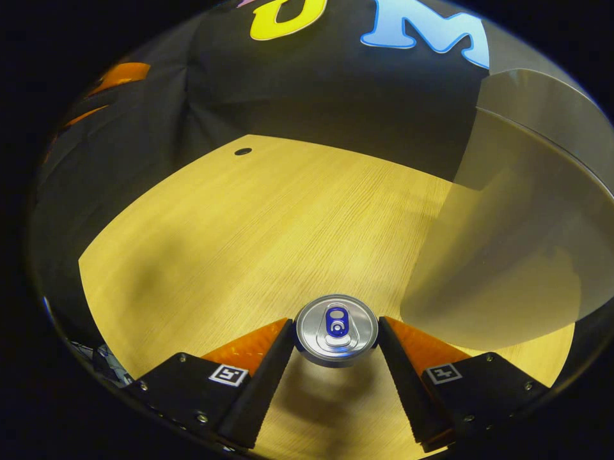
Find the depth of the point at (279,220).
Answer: Depth: 0.343 meters.
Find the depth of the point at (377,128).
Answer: Depth: 0.413 meters.
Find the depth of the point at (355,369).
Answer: Depth: 0.172 meters.
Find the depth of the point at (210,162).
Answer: Depth: 0.538 meters.
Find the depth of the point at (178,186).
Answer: Depth: 0.471 meters.
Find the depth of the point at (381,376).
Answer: Depth: 0.160 meters.
